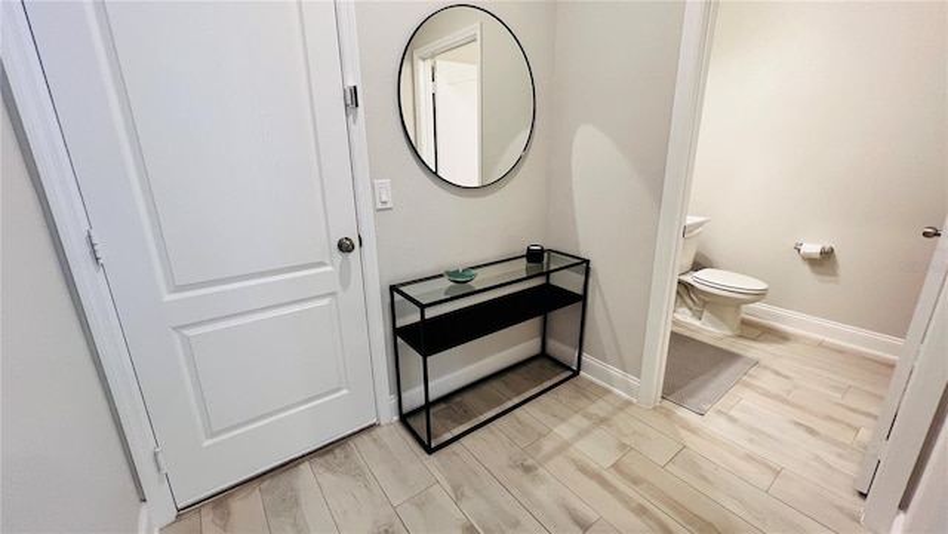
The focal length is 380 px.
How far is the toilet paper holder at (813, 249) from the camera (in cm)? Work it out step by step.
Opposite edges: (793, 247), (833, 250)
Actual span ≈ 26.5 cm
Span in the image = sqrt((833 - 793)^2 + (250 - 247)^2) = 40 px
Depth = focal length * actual span / span in the image = 380 * 26.5 / 40 = 251.8 cm
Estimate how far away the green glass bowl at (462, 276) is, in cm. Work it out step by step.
Opposite edges: (445, 277), (476, 274)
Actual span ≈ 14.9 cm
Span in the image = sqrt((476 - 445)^2 + (277 - 274)^2) = 31 px
Depth = focal length * actual span / span in the image = 380 * 14.9 / 31 = 182.6 cm
